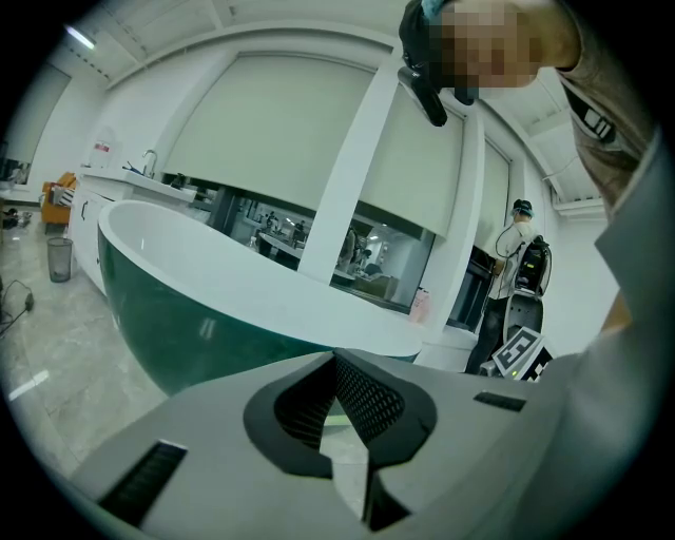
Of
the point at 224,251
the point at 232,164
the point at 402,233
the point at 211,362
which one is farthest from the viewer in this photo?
the point at 402,233

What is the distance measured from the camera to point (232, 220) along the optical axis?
1193mm

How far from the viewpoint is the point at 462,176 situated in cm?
102.2

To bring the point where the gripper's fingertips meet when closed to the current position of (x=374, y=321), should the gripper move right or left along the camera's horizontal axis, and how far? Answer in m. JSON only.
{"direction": "right", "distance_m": 0.182}

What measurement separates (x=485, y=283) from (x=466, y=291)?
0.739 ft

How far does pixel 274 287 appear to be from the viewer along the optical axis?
2.670ft

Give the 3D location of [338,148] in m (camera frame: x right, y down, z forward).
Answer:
(0.007, -0.841, 0.946)

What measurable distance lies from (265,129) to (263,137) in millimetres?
79

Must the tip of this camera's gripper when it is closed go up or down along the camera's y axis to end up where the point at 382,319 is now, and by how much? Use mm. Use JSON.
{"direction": "down", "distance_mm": 193}

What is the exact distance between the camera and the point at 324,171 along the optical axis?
96.2 centimetres

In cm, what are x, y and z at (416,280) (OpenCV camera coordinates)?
(70.7, 9.3, 133.8)

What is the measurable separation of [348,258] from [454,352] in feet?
4.038

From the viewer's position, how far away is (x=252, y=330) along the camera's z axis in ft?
0.823

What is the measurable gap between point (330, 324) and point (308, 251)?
0.422m

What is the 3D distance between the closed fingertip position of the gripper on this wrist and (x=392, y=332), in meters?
0.617

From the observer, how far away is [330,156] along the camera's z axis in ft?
3.120

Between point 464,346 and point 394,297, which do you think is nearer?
point 464,346

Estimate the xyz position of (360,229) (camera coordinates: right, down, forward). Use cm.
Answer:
(21.4, -37.4, 144.2)

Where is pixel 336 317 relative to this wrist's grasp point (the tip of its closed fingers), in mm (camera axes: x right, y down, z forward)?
(-8, 210, 736)

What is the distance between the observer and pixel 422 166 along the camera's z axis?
102.0cm

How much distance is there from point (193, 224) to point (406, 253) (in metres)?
1.668

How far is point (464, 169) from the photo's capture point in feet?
3.290

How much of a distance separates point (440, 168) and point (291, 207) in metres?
1.295

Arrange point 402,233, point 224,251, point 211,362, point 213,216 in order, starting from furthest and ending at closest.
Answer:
point 402,233, point 213,216, point 224,251, point 211,362

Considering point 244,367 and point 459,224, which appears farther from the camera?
point 459,224

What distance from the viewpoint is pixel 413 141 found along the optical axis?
3.252 feet

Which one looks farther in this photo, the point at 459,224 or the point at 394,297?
the point at 394,297
